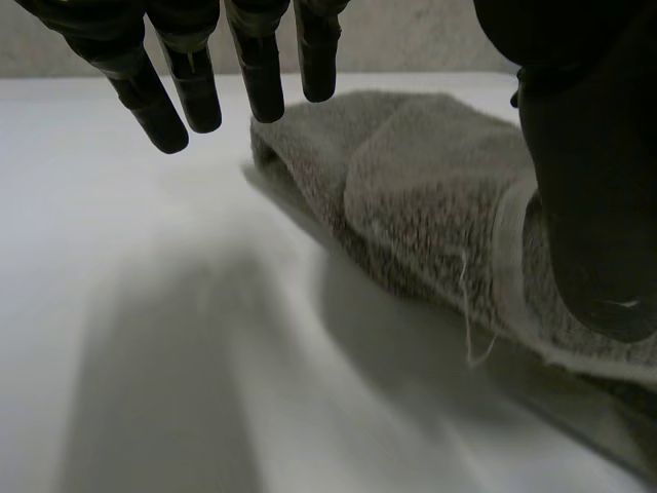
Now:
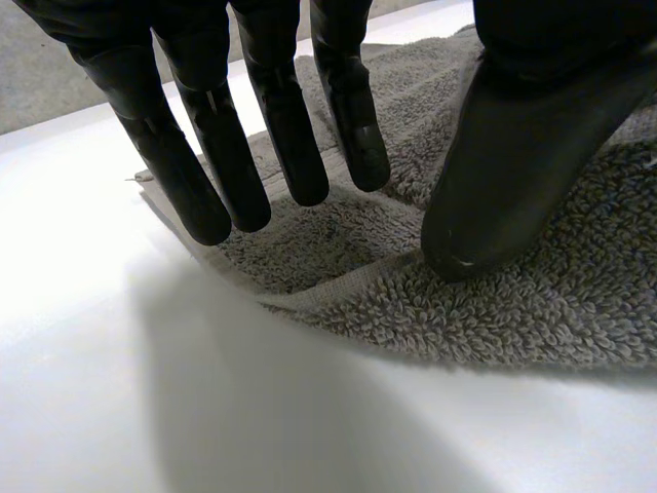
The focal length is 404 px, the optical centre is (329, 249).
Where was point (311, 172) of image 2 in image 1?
moved
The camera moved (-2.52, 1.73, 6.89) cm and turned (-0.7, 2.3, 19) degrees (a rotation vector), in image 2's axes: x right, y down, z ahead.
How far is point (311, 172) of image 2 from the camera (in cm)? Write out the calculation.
Match in image 1: it moved, so can't triangulate
Depth ≈ 20.7 cm
